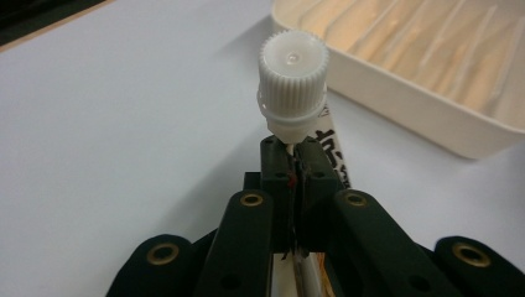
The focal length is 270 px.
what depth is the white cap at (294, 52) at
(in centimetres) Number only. 8.1
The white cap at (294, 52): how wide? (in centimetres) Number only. 2.0
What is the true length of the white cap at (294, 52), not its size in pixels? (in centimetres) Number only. 3.8
